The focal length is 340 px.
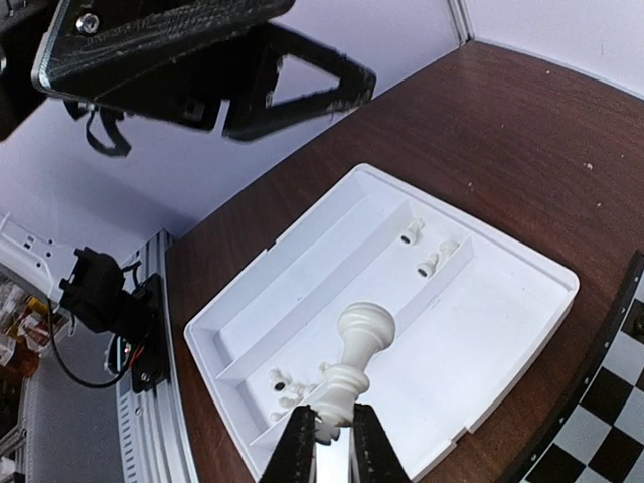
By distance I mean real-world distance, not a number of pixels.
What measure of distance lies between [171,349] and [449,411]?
347 mm

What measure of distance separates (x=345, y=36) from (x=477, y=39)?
28.4cm

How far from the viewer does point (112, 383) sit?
411 mm

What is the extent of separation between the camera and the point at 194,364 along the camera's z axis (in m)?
0.372

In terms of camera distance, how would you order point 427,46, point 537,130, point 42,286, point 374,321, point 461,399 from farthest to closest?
point 427,46
point 537,130
point 42,286
point 461,399
point 374,321

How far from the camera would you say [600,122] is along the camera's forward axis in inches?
12.24

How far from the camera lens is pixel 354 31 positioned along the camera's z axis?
0.520 meters

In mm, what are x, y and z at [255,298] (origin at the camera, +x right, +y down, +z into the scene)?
(-83, 69, 386)

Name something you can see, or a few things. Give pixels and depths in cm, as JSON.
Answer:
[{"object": "white tray", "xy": [503, 332], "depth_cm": 24.3}]

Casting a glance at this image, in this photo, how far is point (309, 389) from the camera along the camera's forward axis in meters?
0.276

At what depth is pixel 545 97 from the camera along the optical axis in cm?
37.5

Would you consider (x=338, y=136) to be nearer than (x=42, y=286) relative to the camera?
No

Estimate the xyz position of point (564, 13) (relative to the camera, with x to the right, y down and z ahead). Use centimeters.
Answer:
(35.8, -34.0, 35.0)

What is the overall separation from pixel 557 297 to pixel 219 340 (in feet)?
1.115

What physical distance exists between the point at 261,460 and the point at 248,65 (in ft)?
0.928

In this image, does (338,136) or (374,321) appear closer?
(374,321)

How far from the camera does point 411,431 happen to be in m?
0.230

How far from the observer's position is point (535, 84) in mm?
399
